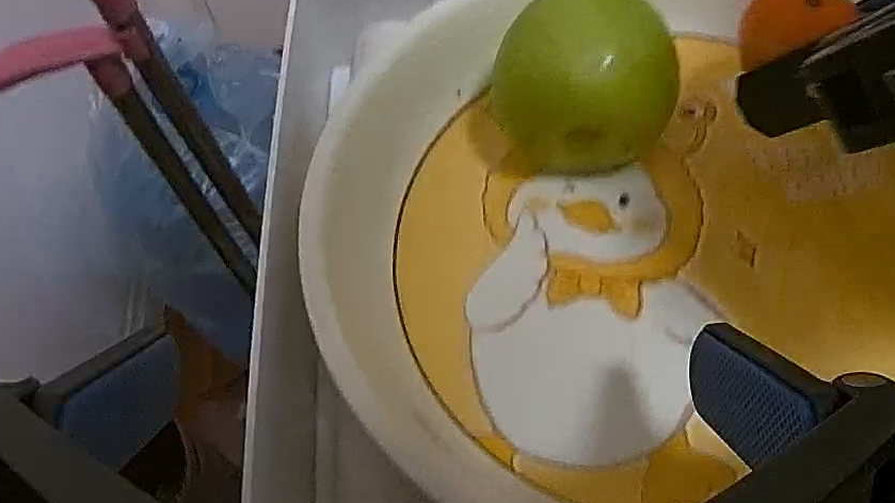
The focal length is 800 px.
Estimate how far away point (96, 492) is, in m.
0.07
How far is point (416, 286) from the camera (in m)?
0.22
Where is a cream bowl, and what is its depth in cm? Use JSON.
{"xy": [337, 161], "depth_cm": 21.3}
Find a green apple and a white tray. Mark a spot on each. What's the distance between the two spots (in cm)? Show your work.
Green apple: pixel (586, 92), depth ~ 20.1 cm
White tray: pixel (286, 224), depth ~ 20.3 cm
Gap in the image plane ~ 8.4 cm
Depth gap = 20.3 - 20.1 = 0.2 cm
Straight-line distance = sqrt(gap in the image plane**2 + depth gap**2) = sqrt(8.4**2 + 0.2**2) = 8.4 cm
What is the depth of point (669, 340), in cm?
19.8
